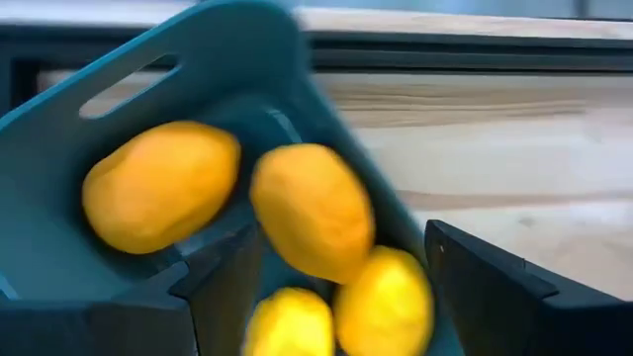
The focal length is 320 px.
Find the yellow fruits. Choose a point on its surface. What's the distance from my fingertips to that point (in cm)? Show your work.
Where the fingertips would meet: pixel (348, 236), depth ≈ 11.0 cm
Yellow fruits: pixel (312, 214), depth ≈ 14.8 cm
Forward = object depth − fingertip depth = 14.8 − 11.0 = 3.8 cm
Right of the fingertips ≈ -1.3 cm
Down from the fingertips ≈ -0.4 cm
Straight-line distance = √(forward² + right² + down²) = √(3.8² + (-1.3)² + (-0.4)²) = 4.0 cm
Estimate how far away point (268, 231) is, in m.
0.16
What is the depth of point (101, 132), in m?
0.14
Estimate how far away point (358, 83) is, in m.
0.21
